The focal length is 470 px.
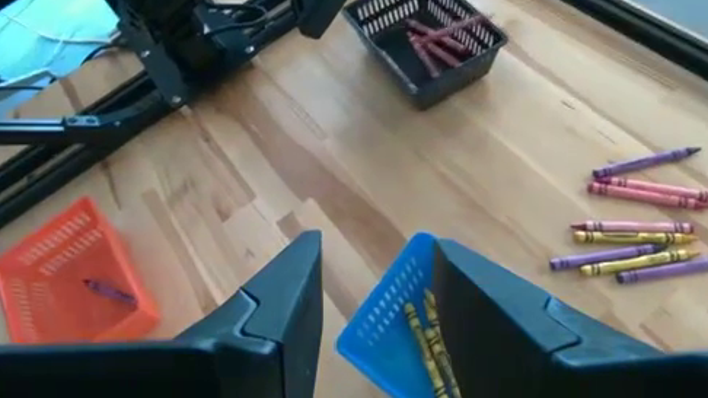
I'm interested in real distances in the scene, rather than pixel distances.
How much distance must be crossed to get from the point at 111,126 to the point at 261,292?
1.771 ft

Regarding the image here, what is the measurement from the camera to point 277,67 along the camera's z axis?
0.568 metres

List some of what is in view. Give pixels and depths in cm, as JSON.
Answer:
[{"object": "purple crayon", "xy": [102, 292], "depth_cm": 47.1}, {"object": "orange basket", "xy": [42, 254], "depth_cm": 47.0}, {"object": "blue basket", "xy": [382, 327], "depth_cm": 39.2}]

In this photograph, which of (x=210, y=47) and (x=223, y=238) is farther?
(x=210, y=47)

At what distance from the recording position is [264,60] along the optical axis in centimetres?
58.0

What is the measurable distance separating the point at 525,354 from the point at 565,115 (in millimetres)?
447

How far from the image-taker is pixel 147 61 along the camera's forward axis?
1.887 feet

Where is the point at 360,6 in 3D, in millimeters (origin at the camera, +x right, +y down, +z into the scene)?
(7, -215, 518)

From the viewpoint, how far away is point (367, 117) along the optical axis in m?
0.508

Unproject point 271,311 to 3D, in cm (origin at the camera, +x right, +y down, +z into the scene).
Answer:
(-1.2, 1.6, 6.9)

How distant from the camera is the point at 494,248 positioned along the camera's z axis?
41.7 cm

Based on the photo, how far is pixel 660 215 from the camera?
1.318ft

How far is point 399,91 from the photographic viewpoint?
51.6 centimetres

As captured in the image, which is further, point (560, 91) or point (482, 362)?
point (560, 91)

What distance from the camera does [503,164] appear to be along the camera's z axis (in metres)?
0.451

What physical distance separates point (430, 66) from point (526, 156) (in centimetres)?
14.5

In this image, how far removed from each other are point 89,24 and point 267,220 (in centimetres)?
199.7

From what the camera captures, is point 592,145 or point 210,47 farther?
point 210,47
